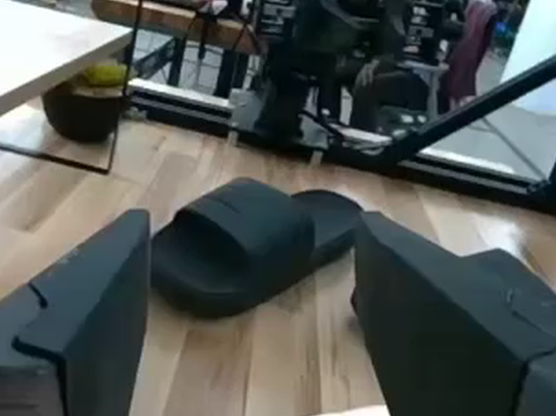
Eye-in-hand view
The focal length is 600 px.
Q: the black slide, width
(Unit: cm) Tell me briefly.
A: About 8.9 centimeters across.
